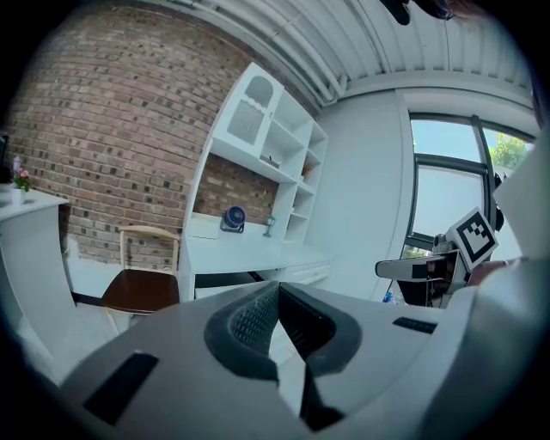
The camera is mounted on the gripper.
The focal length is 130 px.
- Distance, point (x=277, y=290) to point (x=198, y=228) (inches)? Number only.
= 24.4
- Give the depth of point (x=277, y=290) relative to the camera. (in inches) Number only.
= 3.7
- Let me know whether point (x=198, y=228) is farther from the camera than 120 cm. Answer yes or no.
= no
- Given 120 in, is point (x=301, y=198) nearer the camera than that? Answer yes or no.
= yes
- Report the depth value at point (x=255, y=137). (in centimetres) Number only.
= 71.5
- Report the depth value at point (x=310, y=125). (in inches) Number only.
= 41.3
